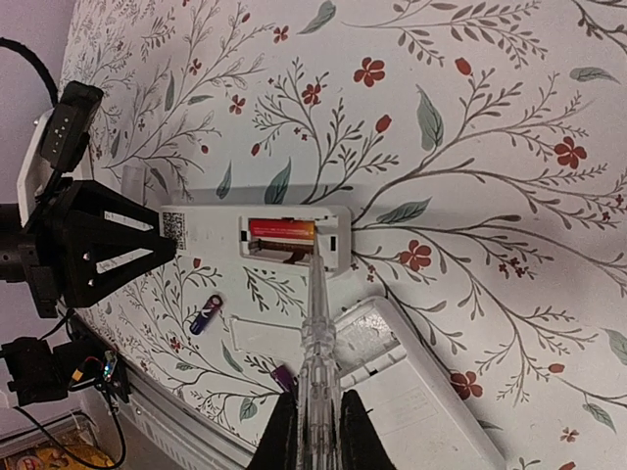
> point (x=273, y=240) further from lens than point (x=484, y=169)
Yes.
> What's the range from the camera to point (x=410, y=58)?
5.7 inches.
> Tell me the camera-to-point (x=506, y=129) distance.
5.0 inches.
